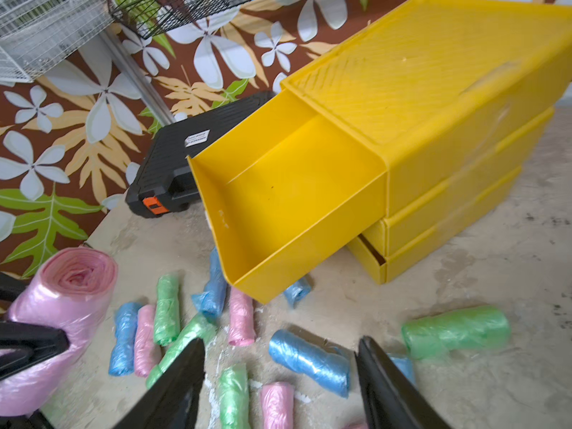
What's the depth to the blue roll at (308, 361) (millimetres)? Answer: 289 millimetres.
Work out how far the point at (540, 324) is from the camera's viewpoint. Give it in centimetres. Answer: 27 centimetres.
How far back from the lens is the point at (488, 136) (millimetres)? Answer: 213 millimetres.
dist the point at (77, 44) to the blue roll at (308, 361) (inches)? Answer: 28 inches.
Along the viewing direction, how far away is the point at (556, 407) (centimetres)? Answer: 24 centimetres.
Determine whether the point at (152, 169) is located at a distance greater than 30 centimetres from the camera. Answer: Yes.
